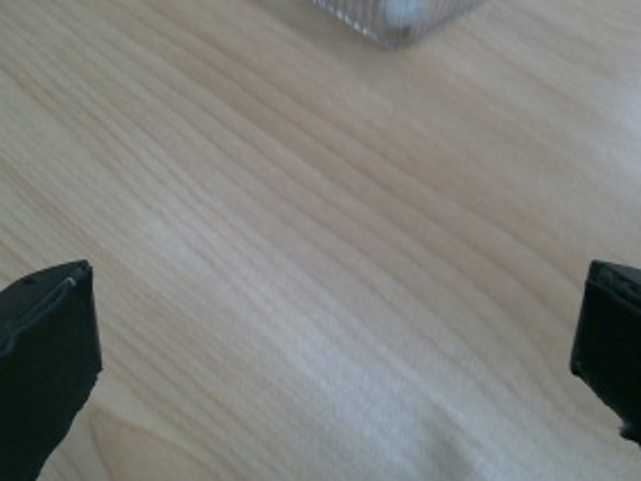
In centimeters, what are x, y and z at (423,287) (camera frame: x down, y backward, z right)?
(1.6, -16.2, 3.3)

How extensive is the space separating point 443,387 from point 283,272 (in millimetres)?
61

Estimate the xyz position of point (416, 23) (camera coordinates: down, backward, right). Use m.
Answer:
(-0.096, -0.220, 0.042)

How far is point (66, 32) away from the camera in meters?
0.226

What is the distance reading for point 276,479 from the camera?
0.130 metres

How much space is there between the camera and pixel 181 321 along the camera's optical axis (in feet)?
0.500

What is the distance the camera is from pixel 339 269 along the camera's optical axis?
16.5cm

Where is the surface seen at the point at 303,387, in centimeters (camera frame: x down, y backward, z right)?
(4.3, -14.4, -0.5)

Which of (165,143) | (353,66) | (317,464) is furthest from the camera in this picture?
(353,66)

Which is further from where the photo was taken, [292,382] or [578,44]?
[578,44]

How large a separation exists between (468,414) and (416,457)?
20 millimetres

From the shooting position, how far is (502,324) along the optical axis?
15.7 cm

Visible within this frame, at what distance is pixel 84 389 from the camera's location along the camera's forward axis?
0.265ft

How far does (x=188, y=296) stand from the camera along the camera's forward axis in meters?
0.157

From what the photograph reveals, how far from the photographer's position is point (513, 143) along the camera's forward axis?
198mm

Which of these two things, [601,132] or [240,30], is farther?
[240,30]

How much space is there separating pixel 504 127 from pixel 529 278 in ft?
0.225

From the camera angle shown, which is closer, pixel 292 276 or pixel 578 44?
pixel 292 276

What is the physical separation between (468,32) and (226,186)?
139mm

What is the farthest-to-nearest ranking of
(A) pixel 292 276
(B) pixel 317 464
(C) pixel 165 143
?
(C) pixel 165 143, (A) pixel 292 276, (B) pixel 317 464

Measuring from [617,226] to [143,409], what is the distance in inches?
6.66

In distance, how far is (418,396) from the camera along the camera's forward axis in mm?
144

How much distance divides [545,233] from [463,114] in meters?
0.061
